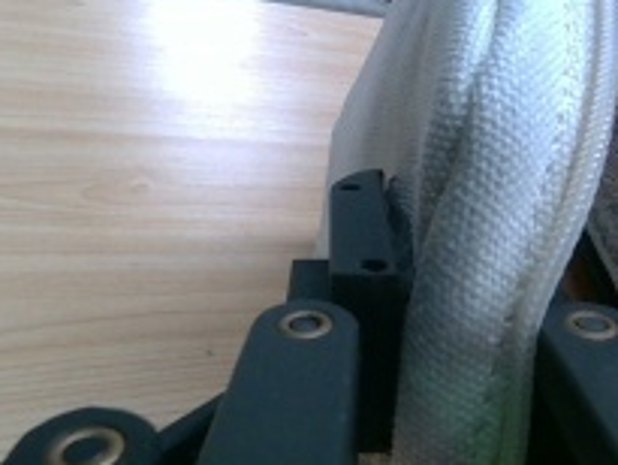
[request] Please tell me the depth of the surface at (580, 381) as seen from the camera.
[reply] 6.6 centimeters or so.
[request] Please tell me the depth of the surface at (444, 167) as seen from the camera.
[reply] 8.8 centimeters or so.
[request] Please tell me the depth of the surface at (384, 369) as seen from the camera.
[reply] 8.8 centimeters or so.
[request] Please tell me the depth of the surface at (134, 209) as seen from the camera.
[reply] 28.8 centimeters or so.
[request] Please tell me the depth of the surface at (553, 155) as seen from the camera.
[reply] 8.0 centimeters or so.
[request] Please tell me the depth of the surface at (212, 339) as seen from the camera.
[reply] 25.0 centimeters or so.
